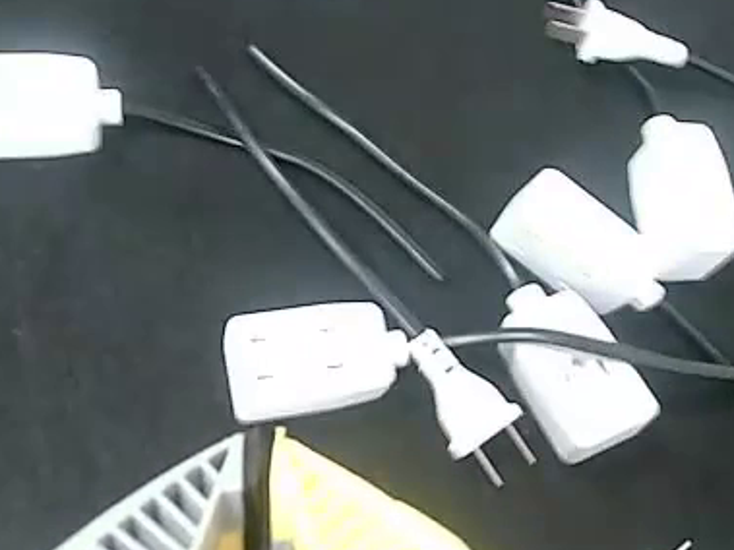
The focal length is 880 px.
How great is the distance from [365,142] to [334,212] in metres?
0.029

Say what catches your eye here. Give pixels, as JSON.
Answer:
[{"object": "black cord", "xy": [260, 512]}]

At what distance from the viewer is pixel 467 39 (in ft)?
1.113

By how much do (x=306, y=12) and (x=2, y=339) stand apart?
0.531ft

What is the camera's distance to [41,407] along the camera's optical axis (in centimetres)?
26.6

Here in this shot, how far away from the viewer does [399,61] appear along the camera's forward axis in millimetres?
331

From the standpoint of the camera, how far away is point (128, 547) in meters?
0.095

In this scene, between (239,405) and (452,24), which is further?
(452,24)

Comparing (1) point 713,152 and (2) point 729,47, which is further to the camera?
(2) point 729,47

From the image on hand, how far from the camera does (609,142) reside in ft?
1.092

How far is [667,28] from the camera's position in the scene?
0.356 metres

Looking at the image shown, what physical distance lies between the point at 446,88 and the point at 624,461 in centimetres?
14.6

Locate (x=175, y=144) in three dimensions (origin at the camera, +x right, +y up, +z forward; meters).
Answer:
(-0.067, 0.046, 0.305)

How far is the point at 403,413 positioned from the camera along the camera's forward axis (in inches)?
11.17

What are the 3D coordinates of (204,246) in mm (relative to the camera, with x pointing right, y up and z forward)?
(-55, 9, 293)

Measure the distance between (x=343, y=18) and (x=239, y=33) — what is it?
0.131 ft

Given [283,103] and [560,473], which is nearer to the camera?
[560,473]

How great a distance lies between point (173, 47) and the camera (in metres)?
0.319
